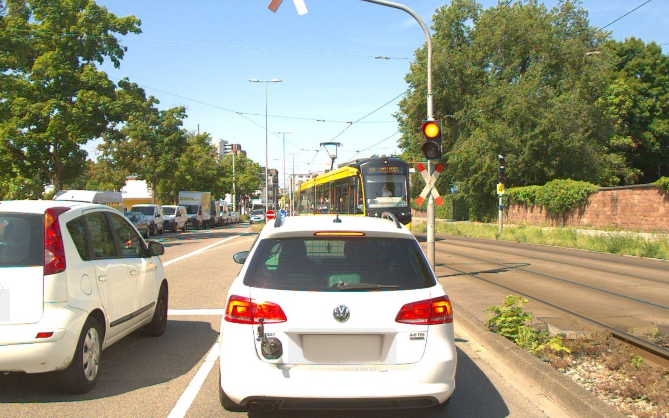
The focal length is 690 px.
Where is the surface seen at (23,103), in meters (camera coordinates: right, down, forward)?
(-13.97, -4.50, 30.60)

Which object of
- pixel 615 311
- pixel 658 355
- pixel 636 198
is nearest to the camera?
pixel 658 355

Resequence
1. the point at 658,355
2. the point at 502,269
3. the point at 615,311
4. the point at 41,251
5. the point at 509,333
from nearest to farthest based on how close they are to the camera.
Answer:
the point at 41,251 → the point at 658,355 → the point at 509,333 → the point at 615,311 → the point at 502,269

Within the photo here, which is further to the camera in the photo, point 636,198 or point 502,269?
point 636,198

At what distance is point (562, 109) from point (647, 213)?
85.7 feet

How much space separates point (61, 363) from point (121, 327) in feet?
3.97

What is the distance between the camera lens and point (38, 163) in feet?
115

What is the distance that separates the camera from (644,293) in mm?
10719

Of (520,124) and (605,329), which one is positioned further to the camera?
(520,124)

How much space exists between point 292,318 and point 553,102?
1950 inches

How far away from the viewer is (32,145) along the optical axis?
3218 cm

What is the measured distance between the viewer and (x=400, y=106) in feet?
197

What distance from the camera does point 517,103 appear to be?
50.7m

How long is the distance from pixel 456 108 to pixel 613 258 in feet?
147

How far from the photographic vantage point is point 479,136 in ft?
177

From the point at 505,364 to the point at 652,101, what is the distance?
261 feet

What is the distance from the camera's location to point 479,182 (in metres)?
54.2

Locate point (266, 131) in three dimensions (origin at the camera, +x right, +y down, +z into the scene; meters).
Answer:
(-4.86, -5.30, 48.80)

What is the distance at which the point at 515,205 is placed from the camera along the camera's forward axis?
49293 millimetres

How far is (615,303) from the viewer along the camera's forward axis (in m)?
9.58

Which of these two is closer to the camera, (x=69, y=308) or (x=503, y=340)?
(x=69, y=308)

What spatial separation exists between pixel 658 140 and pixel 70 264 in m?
82.1

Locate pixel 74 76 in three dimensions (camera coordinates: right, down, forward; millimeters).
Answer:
(-12450, -6054, 32615)
